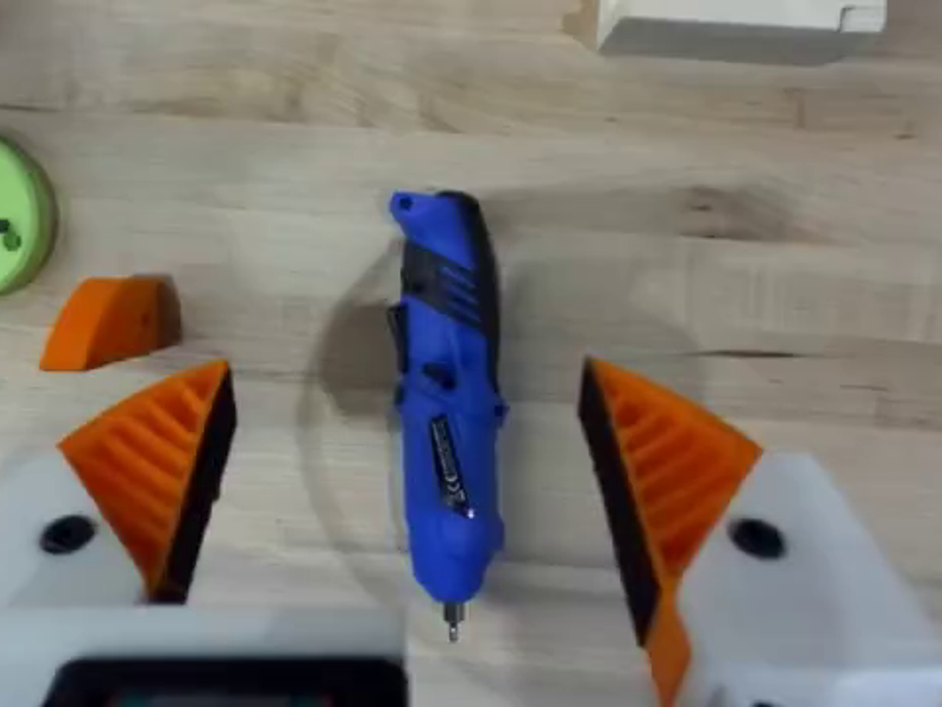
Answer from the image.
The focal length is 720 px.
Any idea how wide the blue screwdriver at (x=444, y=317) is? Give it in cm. 5.1 centimetres
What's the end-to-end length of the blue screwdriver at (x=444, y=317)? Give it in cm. 21.4 centimetres
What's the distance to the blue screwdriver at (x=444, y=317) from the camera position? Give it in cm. 34.0 centimetres
